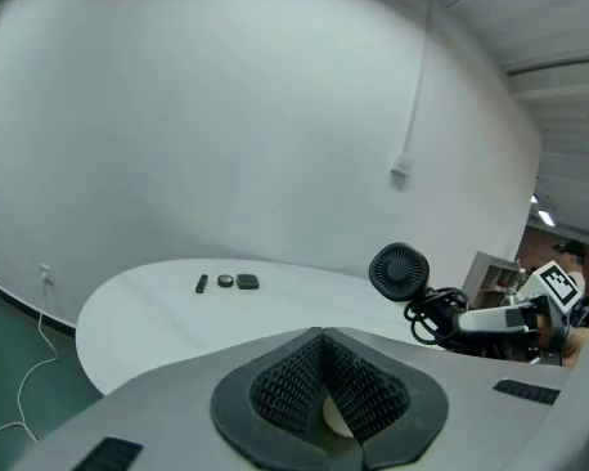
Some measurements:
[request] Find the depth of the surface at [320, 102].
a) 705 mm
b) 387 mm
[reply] a
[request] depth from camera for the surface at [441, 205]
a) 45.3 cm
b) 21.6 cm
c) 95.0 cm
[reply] c
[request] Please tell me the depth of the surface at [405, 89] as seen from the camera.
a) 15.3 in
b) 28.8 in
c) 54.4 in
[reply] b
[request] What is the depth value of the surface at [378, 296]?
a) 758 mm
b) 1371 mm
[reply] a
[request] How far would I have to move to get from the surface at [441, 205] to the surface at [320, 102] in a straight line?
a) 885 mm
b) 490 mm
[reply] a
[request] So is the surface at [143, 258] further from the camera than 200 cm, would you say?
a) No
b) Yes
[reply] a
